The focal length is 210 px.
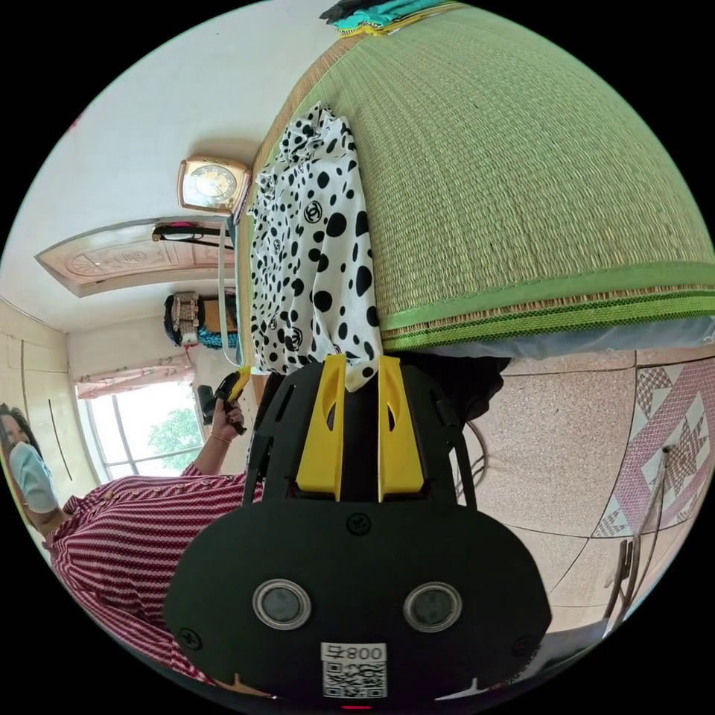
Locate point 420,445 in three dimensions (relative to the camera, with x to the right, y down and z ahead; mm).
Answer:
(22, 30, 70)

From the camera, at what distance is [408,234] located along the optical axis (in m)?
0.153

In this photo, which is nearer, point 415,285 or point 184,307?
point 415,285

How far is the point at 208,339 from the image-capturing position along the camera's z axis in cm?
184.3

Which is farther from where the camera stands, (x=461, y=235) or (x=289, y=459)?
(x=461, y=235)

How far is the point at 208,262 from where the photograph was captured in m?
1.393

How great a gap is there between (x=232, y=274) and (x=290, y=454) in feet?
7.036

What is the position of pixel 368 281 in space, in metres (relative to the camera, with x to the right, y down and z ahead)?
(0.009, -0.074, 0.183)

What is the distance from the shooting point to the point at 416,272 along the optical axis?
152mm

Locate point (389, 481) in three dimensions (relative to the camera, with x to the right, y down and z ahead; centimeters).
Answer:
(1.0, 3.8, 6.1)

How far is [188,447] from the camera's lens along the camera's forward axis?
7.012 feet

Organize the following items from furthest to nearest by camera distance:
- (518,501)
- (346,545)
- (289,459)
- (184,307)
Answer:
(184,307), (518,501), (289,459), (346,545)

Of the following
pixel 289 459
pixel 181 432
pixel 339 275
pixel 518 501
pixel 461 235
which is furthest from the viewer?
pixel 181 432

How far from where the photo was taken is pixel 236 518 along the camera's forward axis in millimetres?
42

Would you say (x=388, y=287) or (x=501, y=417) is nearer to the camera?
(x=388, y=287)

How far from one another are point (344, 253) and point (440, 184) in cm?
12.5

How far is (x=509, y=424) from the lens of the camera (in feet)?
1.917

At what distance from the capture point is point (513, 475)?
22.38 inches

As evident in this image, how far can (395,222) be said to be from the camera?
162mm

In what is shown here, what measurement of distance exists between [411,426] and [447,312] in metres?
0.093

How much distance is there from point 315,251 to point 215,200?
1015 mm

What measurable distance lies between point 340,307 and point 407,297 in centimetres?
8.6

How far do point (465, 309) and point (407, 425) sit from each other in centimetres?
9.3
